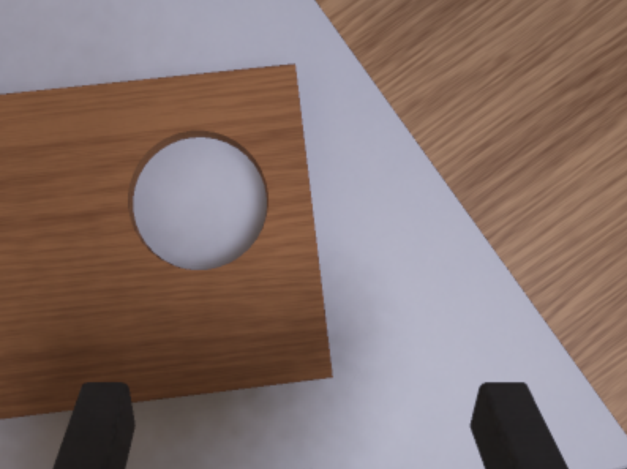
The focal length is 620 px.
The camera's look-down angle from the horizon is 82°.
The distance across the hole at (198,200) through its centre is 4.4 cm.
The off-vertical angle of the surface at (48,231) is 90°.
